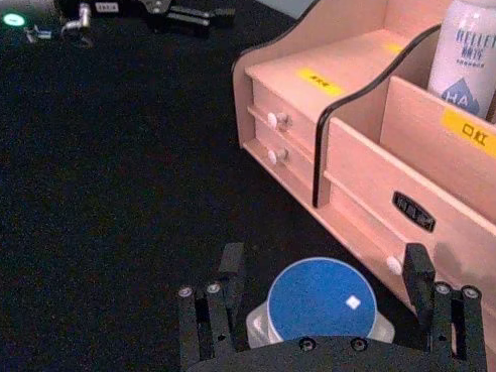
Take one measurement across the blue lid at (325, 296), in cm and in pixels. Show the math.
Physical size ≈ 5.2 cm
Endpoints: (268, 299), (374, 295)
Size in pixels = √((374 − 268)² + (299 − 295)²) = 106 px
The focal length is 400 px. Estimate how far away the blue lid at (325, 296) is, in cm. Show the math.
Distance = focal length × physical size / size in pixels = 400 × 5.2 / 106 = 19.6 cm
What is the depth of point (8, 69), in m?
0.495
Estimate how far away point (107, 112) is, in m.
0.425
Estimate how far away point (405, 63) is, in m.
0.291
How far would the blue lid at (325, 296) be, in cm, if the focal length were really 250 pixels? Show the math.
Distance = focal length × physical size / size in pixels = 250 × 5.2 / 106 = 12.3 cm
